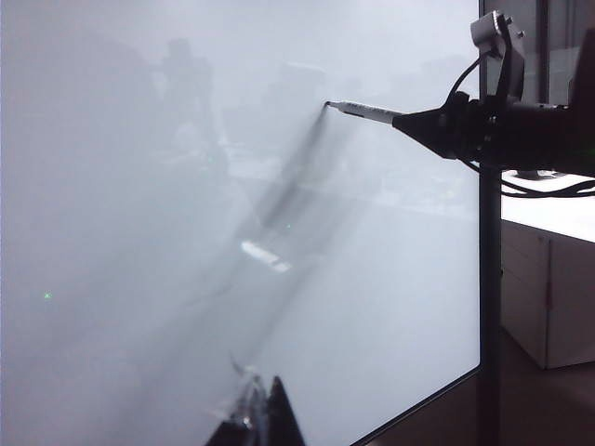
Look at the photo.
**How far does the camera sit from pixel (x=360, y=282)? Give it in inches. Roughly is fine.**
24 inches

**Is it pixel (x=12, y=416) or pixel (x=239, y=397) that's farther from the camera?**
Pixel (x=239, y=397)

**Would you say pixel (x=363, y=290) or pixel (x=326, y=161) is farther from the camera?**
Pixel (x=363, y=290)

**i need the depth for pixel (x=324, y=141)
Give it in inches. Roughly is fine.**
20 inches

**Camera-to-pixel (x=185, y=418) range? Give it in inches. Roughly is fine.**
20 inches

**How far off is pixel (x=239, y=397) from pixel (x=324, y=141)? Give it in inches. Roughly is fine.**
13 inches

